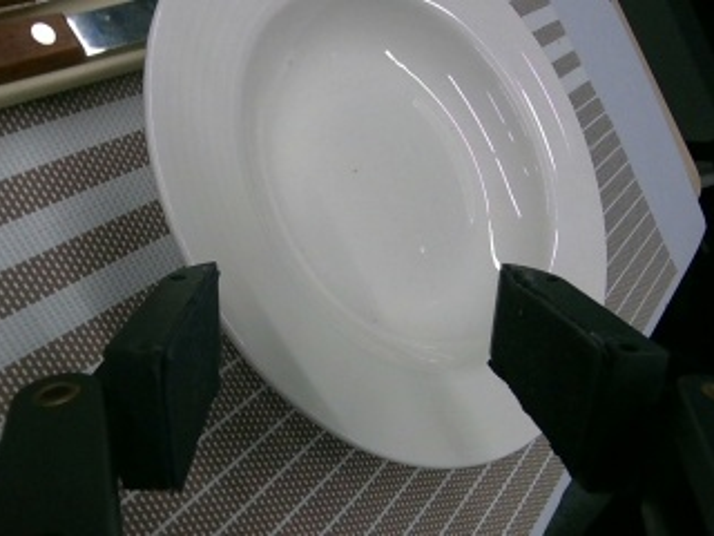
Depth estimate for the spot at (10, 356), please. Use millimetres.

About 116 mm from the camera.

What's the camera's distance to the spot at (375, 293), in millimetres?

183 mm or so.

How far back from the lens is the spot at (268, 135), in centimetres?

The camera is 16.5 cm from the spot at (268, 135).

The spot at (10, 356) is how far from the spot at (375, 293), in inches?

4.6 in or so.

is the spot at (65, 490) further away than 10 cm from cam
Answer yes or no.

No

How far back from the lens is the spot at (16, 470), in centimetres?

Around 5.2 cm.

